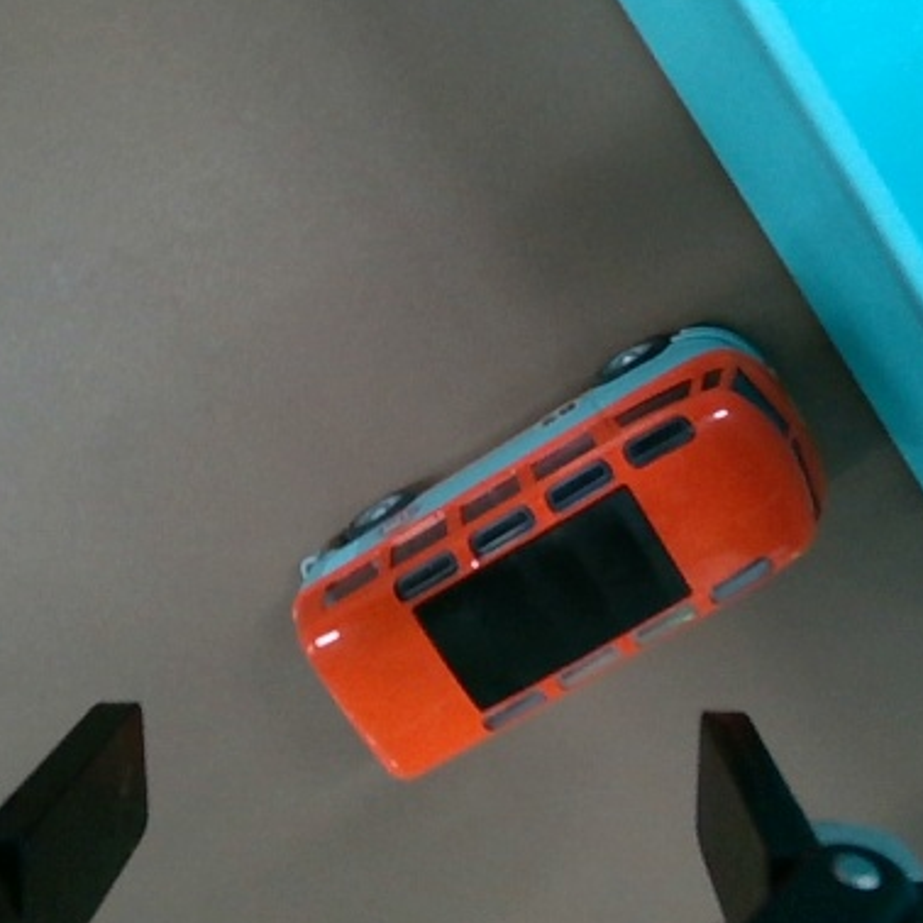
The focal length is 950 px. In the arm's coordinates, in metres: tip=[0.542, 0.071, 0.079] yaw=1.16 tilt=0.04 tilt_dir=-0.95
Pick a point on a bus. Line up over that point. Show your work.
Bus: at (560, 584)
Going straight down, the gripper lands at: (439, 658)
Error right in the picture: about 0.024 m
Error up in the picture: about 0.016 m
Picture right, in the arm's axes = (cos(yaw), sin(yaw)) = (cos(1.16), sin(1.16)) = (0.399, 0.917)
Picture up, in the arm's axes = (-sin(yaw), cos(yaw)) = (-0.917, 0.399)
Move = error right * picture right + error up * picture up = 0.024 * (0.399, 0.917) + 0.016 * (-0.917, 0.399) = (-0.005, 0.028) m
Target = tip + move = (0.542, 0.071) + (-0.005, 0.028) = (0.537, 0.099) m
Length of the move = sqrt((-0.005)^2 + 0.028^2) = 0.028 m
Lined up before moving (within 0.02 m)? 0.028 >= 0.02, so no
